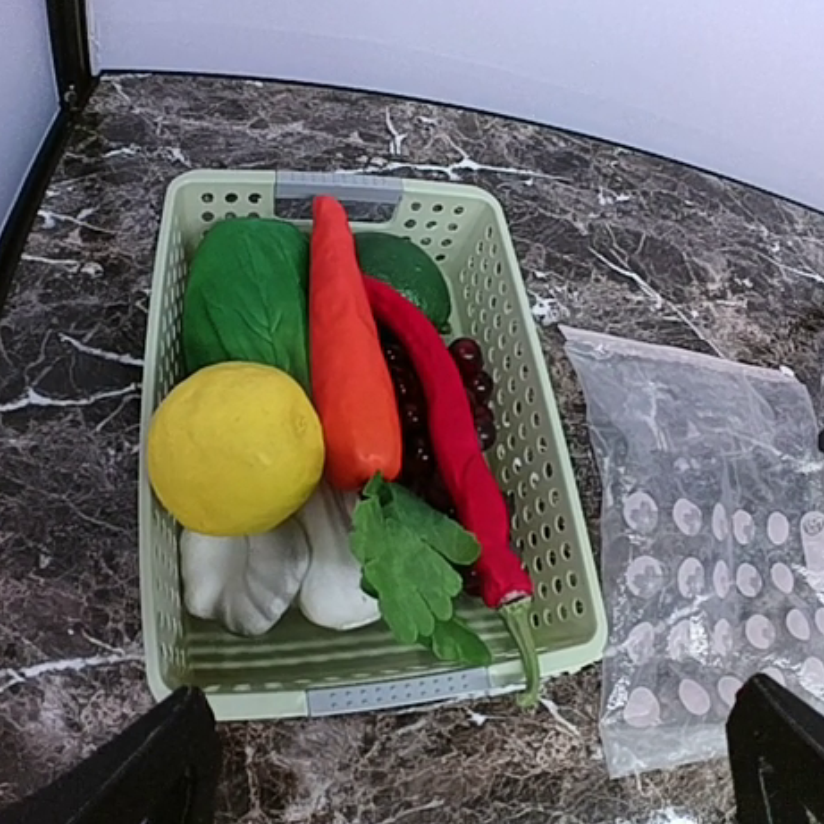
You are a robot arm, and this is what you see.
Question: Please find the distance between the long red chili @ column 506, row 585 and the gripper's fingertips.
Answer: approx. 17.6 centimeters

Question: Do you know how far the fingertips are from the yellow lemon @ column 236, row 454?
Answer: approx. 16.3 centimeters

